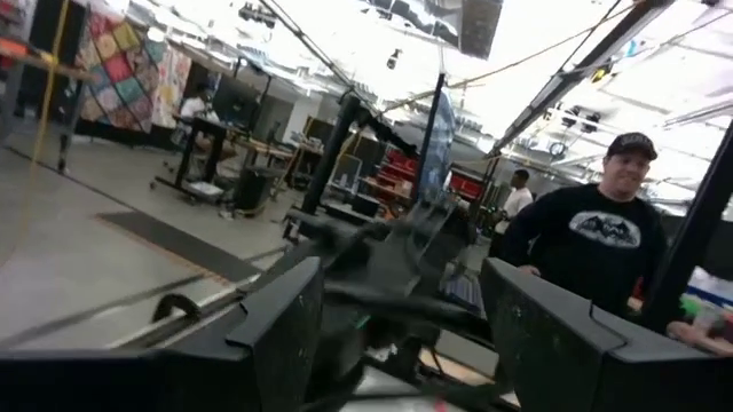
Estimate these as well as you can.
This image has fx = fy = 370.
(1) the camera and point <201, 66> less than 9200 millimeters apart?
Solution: Yes
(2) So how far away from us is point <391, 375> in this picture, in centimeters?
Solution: 70.7 centimeters
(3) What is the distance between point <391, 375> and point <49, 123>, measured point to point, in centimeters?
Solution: 460.7 centimeters
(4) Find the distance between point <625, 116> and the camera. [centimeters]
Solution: 426.6 centimeters
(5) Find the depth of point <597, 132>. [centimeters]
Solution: 447.5 centimeters
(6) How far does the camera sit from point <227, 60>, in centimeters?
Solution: 535.3 centimeters
